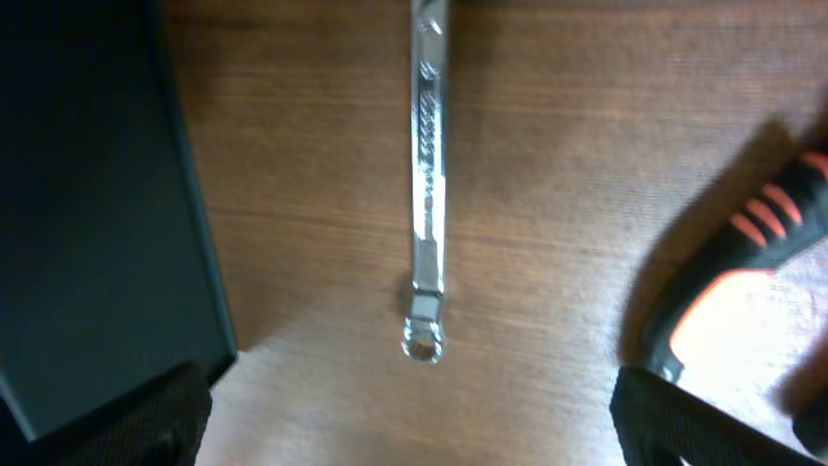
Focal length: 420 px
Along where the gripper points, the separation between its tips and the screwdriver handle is 0.03 m.
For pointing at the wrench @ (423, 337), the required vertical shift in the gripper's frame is down.
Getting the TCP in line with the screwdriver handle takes 0.09 m to the right and 0.03 m up.
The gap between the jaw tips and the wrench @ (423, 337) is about 0.08 m.
